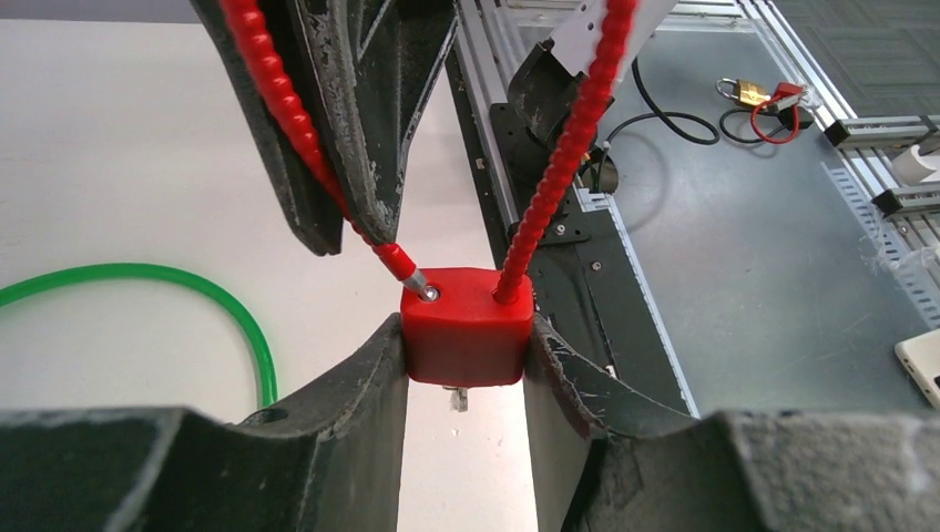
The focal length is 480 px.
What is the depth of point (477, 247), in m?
0.490
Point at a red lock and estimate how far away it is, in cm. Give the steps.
Pixel: (468, 333)
Edge pixels: (402, 328), (531, 328)
Apparent size = 531 - 402 = 129 px
Physical size: about 3.2 cm
Distance = focal length * physical size / apparent size = 480 * 3.2 / 129 = 11.9 cm
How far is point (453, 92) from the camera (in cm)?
58.8
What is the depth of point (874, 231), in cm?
59.8
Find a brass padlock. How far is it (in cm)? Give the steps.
Pixel: (748, 94)
Edge pixels: (716, 83), (767, 100)
Apparent size = sqrt((767 - 716)^2 + (100 - 83)^2) = 54 px
Physical size: about 7.3 cm
Distance = focal length * physical size / apparent size = 480 * 7.3 / 54 = 64.9 cm
